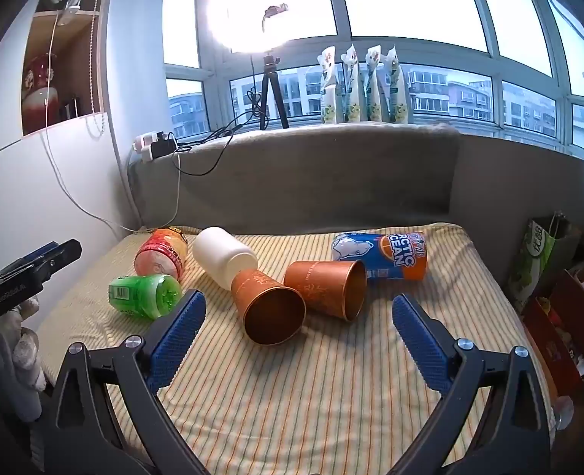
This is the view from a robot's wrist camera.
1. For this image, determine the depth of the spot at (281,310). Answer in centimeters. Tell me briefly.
Looking through the camera, the spot at (281,310) is about 26.5 cm away.
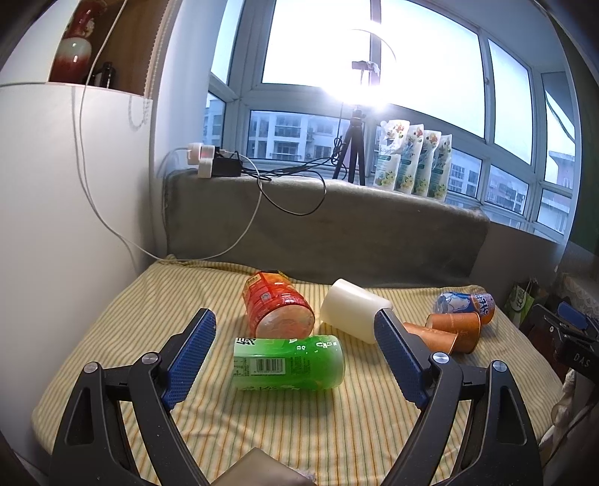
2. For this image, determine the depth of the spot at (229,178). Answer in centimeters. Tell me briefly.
Looking through the camera, the spot at (229,178) is about 45.1 cm away.
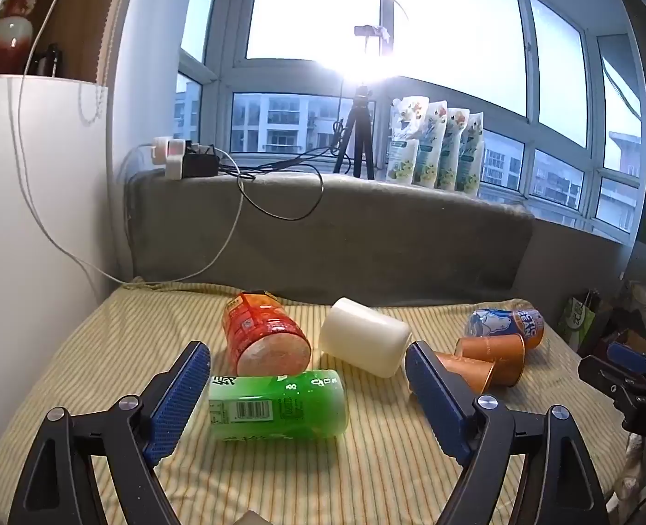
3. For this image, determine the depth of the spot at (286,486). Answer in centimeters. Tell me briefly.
Looking through the camera, the spot at (286,486) is about 17.7 cm away.
